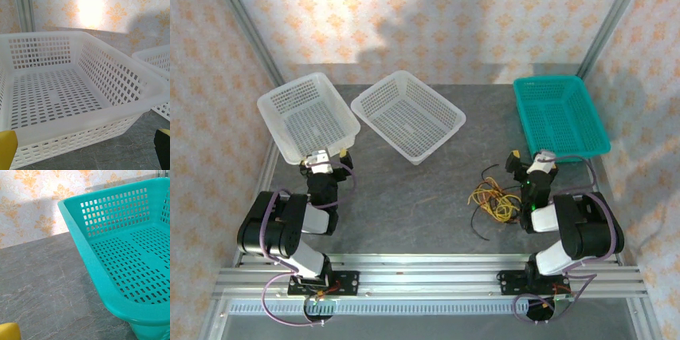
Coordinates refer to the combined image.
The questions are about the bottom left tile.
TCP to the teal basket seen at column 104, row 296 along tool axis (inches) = 0.9
